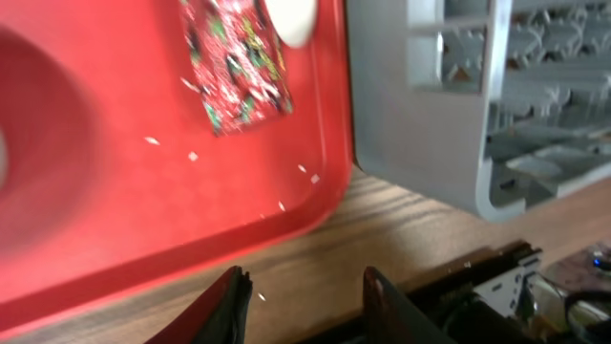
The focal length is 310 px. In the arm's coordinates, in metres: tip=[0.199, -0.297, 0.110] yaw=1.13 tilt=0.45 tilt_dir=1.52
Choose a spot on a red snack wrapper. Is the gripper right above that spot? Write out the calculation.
Red snack wrapper: at (230, 33)
Where the gripper would land: (228, 176)
Error right in the picture ≈ 0.004 m
Error up in the picture ≈ 0.083 m
Picture right, in the arm's axes = (cos(yaw), sin(yaw)) = (cos(1.13), sin(1.13)) = (0.427, 0.904)
Picture up, in the arm's axes = (-sin(yaw), cos(yaw)) = (-0.904, 0.427)
Move = error right × picture right + error up × picture up = 0.004 × (0.427, 0.904) + 0.083 × (-0.904, 0.427) = (-0.073, 0.039) m
New position = tip + move = (0.199, -0.297) + (-0.073, 0.039) = (0.126, -0.258) m
Length of the move = √((-0.073)² + 0.039²) = 0.083 m
Lined up (within 0.02 m)? 0.083 ≥ 0.02, so no
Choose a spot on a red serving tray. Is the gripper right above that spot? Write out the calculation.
Red serving tray: at (126, 215)
Where the gripper would land: (228, 176)
Error right in the picture ≈ -0.060 m
Error up in the picture ≈ -0.017 m
Picture right, in the arm's axes = (cos(yaw), sin(yaw)) = (cos(1.13), sin(1.13)) = (0.427, 0.904)
Picture up, in the arm's axes = (-sin(yaw), cos(yaw)) = (-0.904, 0.427)
Move = error right × picture right + error up × picture up = -0.060 × (0.427, 0.904) + (-0.017) × (-0.904, 0.427) = (-0.010, -0.061) m
New position = tip + move = (0.199, -0.297) + (-0.010, -0.061) = (0.189, -0.358) m
Length of the move = √((-0.010)² + (-0.061)²) = 0.062 m
Lined up (within 0.02 m)? 0.062 ≥ 0.02, so no
